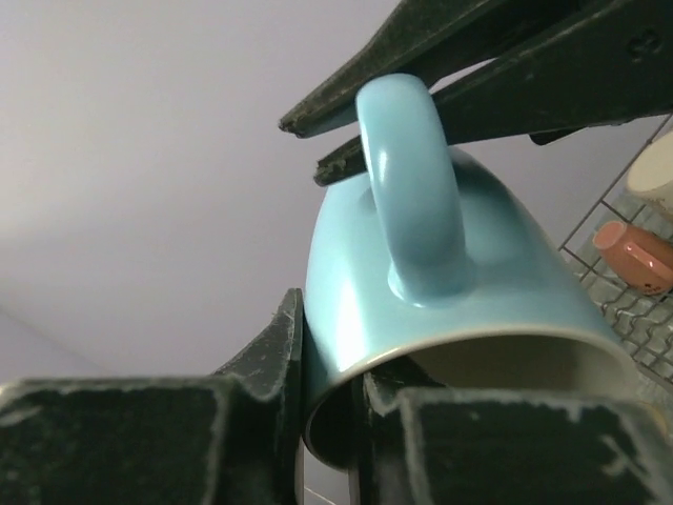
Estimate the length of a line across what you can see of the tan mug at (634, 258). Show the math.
True span ≈ 6.3 cm
Edges: (623, 279), (650, 232)
Apparent span = √((650 − 623)² + (279 − 232)²) = 54 px
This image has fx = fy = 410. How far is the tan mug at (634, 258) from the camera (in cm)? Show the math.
Depth = focal length × true span ÷ apparent span = 410 × 6.3 ÷ 54 = 47.8 cm
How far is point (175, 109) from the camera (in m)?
0.611
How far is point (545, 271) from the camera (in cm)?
8.9
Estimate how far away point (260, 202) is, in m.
0.654
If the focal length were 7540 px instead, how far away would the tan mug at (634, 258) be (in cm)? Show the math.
Depth = focal length × true span ÷ apparent span = 7540 × 6.3 ÷ 54 = 879.7 cm
